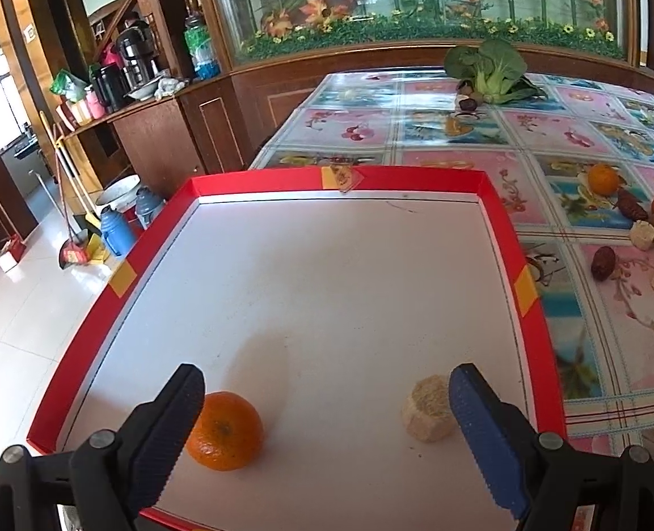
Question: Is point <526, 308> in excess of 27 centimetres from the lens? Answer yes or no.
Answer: No

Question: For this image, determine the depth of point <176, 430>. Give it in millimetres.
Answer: 81 millimetres

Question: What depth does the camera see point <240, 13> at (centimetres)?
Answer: 112.6 centimetres

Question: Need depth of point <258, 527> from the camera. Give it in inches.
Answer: 4.4 inches

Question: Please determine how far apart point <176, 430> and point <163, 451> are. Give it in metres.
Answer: 0.010 metres

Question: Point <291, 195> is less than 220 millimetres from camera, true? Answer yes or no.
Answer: No

